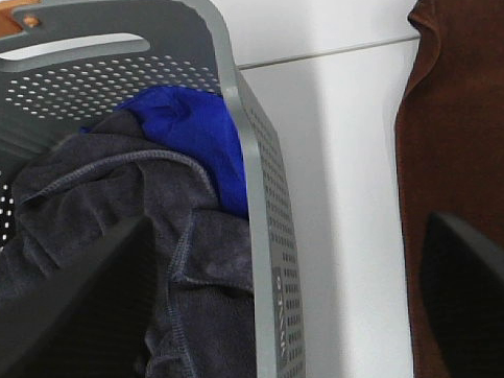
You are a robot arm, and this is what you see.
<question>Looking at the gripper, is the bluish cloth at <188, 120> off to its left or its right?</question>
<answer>Left</answer>
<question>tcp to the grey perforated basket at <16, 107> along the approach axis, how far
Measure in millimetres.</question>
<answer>307 mm</answer>
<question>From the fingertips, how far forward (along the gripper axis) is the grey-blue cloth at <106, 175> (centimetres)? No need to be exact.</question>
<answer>27 cm</answer>
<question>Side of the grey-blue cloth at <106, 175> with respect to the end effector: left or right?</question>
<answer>Left</answer>
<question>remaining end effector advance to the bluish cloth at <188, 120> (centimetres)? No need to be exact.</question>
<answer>29 cm</answer>
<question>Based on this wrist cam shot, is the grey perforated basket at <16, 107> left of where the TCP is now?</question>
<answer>Yep</answer>
